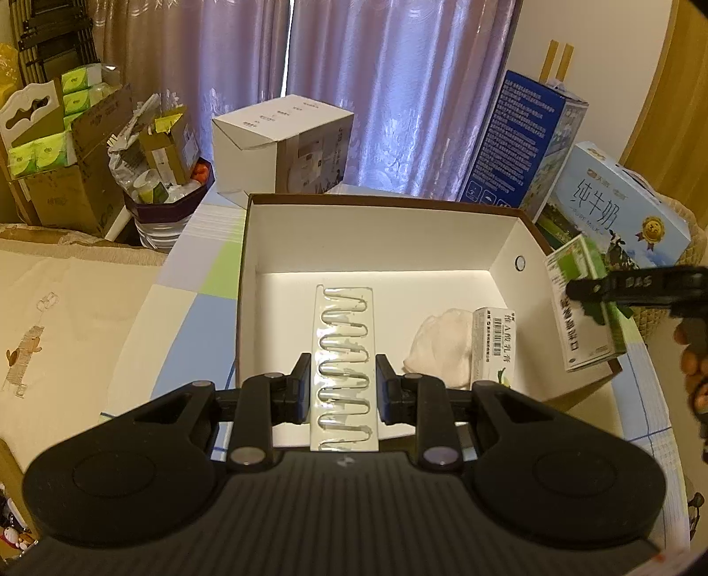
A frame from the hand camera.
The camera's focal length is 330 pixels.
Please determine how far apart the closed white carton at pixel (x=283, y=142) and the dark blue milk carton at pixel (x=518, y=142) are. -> 30.8 centimetres
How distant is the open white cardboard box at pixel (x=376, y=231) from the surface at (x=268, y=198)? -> 12.8 centimetres
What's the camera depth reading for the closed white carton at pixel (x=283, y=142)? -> 37.8 centimetres
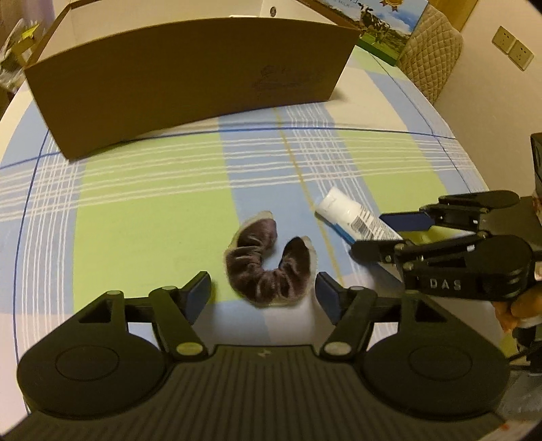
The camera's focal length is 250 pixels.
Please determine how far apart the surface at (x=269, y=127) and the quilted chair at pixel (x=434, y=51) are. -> 80.8 centimetres
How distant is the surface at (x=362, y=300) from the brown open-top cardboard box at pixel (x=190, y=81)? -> 22.0 centimetres
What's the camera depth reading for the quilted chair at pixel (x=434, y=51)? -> 58.5 centimetres
